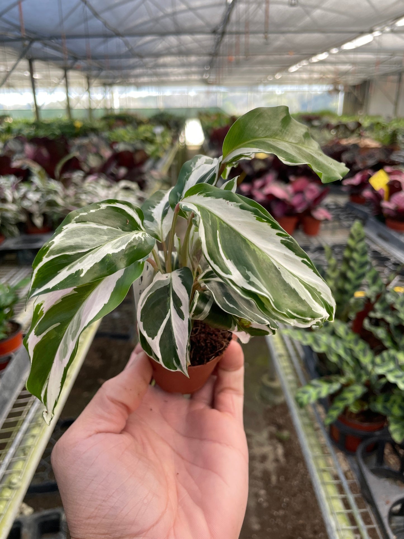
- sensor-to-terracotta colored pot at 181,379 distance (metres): 0.372
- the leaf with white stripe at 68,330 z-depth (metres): 0.280
